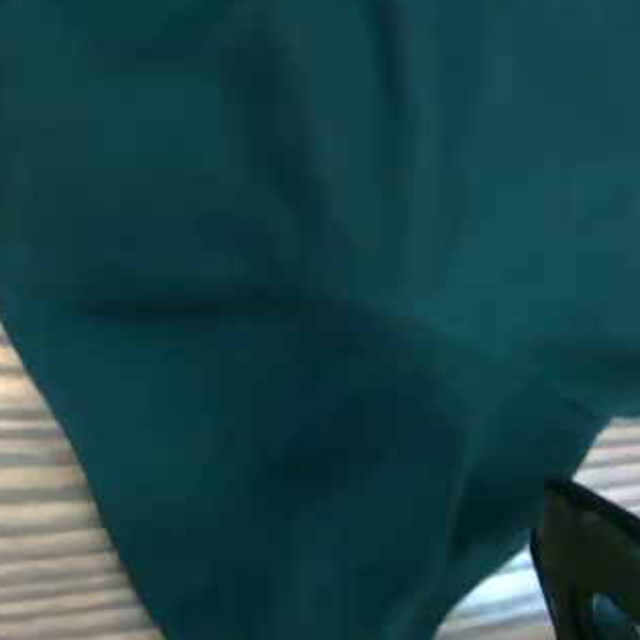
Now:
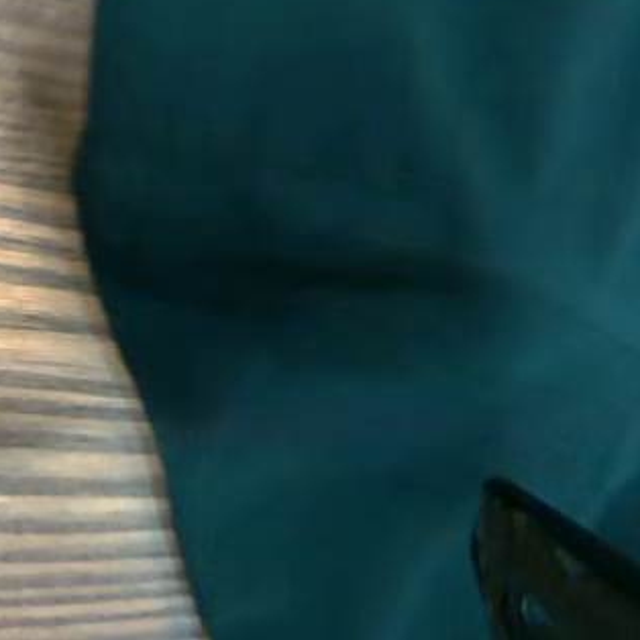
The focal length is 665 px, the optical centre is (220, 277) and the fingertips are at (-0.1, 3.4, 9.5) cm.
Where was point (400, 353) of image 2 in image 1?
[261, 368]
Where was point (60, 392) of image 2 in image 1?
out of view
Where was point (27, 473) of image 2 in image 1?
out of view
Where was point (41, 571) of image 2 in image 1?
[5, 571]
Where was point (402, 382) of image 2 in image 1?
[270, 391]
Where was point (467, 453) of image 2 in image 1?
[339, 440]
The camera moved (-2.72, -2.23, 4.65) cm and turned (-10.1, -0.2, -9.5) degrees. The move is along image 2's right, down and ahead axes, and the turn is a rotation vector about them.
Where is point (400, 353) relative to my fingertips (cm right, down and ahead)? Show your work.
Same point in image 1: (261, 368)
Lens distortion: small
With the camera's turn undone = (261, 368) rotated by (10.1, 0.2, 9.5) degrees = (257, 256)
Parallax in x = 257 - 400 = -143 px
Pixels from centre = 257 - 220 = 37 px
Depth = (focal length × move right - pixels from centre × move ahead) / parallax = (665 × (-2.72) - 37 × 4.65) / (-143) = (-1808.8 - 172.05) / (-143) = -1980.85 / (-143) = 13.9 cm
Right of the camera = (x - centre x) × depth / focal length = (400 - 220) × 13.9 / 665 = 3.8 cm
Down from the camera = (y - centre y) × depth / focal length = (353 - 277) × 13.9 / 665 = 1.6 cm
Offset = (right, down, depth) - fingertips = (3.8, 1.6, 13.9) - (-0.1, 3.4, 9.5) = (3.9, -1.8, 4.4) cm
If I closed now, would that point be between the fingertips? no
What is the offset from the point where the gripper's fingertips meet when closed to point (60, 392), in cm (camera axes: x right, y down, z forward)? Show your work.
Same point in image 1: out of view, so can't triangulate
Depth by eye ≈ 11.2 cm
Right of the camera = (x - centre x) × depth / focal length = (60 - 220) × 11.2 / 665 = -2.7 cm
Down from the camera = (y - centre y) × depth / focal length = (392 - 277) × 11.2 / 665 = 1.9 cm
Offset = (right, down, depth) - fingertips = (-2.7, 1.9, 11.2) - (-0.1, 3.4, 9.5) = (-2.6, -1.5, 1.7) cm
If I closed now, would that point be between the fingertips? no
